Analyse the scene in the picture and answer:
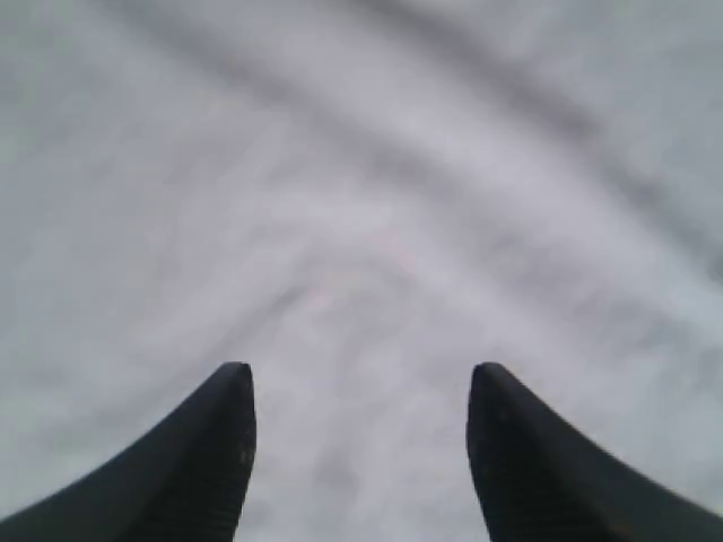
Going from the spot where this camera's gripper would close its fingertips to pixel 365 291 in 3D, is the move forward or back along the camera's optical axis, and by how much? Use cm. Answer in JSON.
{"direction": "forward", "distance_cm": 7.3}

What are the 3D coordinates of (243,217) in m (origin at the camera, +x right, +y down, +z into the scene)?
(-0.039, -0.011, 0.188)

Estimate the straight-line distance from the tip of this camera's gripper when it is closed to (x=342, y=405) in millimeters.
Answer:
85

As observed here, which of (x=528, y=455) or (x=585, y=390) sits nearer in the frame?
(x=528, y=455)

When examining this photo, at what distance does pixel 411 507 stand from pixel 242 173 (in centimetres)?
13.7

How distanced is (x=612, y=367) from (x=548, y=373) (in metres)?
0.02

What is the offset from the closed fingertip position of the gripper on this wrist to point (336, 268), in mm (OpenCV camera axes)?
(-10, -27, 71)

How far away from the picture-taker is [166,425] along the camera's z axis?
0.09 metres

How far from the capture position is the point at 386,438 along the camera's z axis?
0.668 feet

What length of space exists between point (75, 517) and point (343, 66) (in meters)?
0.14

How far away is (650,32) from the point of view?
17.8 centimetres

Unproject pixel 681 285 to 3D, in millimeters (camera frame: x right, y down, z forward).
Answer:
(109, 12, 191)

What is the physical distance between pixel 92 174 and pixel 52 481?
0.12 meters

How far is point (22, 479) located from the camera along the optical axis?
209 millimetres

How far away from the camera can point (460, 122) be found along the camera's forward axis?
0.18 meters

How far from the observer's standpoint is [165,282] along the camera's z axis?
7.59 inches

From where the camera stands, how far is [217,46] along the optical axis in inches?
6.68

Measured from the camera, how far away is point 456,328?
0.640ft

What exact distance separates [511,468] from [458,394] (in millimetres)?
108

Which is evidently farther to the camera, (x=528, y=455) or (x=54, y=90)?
(x=54, y=90)

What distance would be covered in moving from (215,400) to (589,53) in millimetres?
155

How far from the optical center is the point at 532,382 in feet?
0.65

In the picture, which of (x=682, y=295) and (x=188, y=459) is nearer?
(x=188, y=459)

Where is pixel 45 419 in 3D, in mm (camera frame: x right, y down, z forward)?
(-114, 61, 203)

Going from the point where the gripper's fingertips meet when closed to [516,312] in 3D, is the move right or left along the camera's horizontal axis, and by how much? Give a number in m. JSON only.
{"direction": "right", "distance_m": 0.053}
